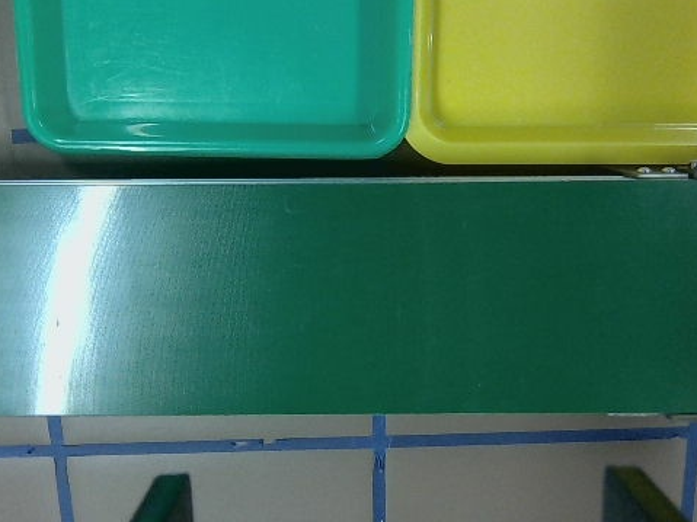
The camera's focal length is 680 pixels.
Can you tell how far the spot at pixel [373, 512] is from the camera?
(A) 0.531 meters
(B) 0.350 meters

(A)

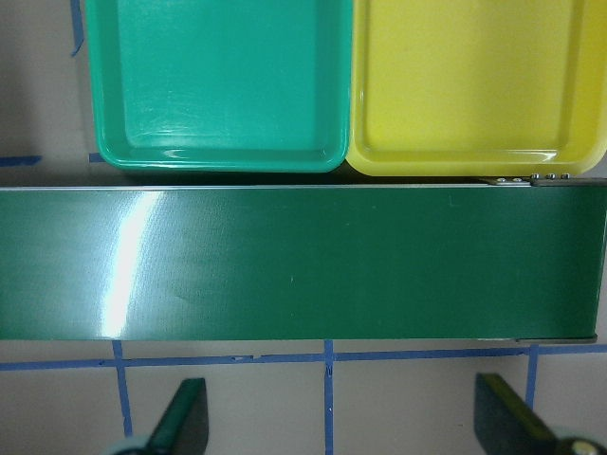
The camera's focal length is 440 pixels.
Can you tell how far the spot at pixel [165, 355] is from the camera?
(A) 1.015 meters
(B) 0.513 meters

(B)

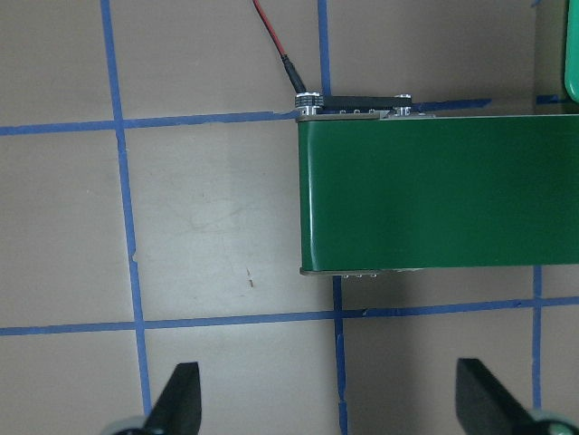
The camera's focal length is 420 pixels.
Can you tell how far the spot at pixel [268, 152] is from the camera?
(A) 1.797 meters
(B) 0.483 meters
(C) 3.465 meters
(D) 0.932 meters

(B)

